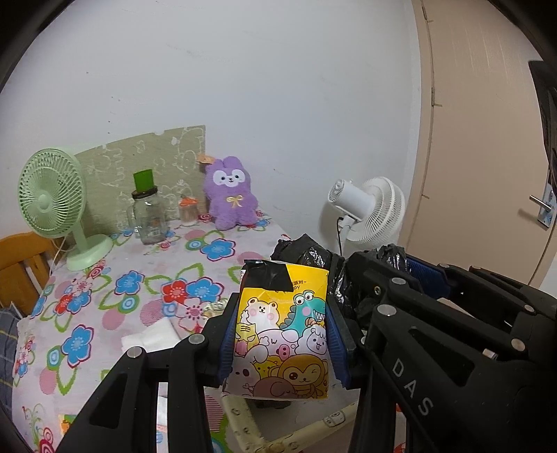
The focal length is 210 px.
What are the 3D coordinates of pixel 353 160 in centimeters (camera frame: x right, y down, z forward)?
(30.5, -34.9, 81.9)

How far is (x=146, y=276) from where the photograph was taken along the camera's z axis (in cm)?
38.0

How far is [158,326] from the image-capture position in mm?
257

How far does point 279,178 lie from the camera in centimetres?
72.5

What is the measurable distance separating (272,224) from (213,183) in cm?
19.9

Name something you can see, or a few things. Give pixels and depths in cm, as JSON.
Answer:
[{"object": "fabric bin", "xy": [243, 414], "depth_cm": 11.9}, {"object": "flowered desk", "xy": [104, 306], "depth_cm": 29.1}]

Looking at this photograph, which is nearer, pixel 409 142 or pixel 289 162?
pixel 289 162

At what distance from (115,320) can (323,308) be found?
363 mm

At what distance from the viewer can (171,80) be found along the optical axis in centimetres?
41.6

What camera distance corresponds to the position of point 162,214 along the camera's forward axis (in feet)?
1.63

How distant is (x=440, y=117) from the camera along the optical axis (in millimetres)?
698

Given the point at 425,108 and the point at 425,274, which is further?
the point at 425,108

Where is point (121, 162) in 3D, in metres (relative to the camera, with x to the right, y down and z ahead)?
(-0.465, -0.236, 0.466)

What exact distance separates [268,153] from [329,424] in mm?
704

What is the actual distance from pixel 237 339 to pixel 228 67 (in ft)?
2.28

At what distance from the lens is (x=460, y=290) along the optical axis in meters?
0.09

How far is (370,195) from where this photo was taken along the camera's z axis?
71.7 centimetres
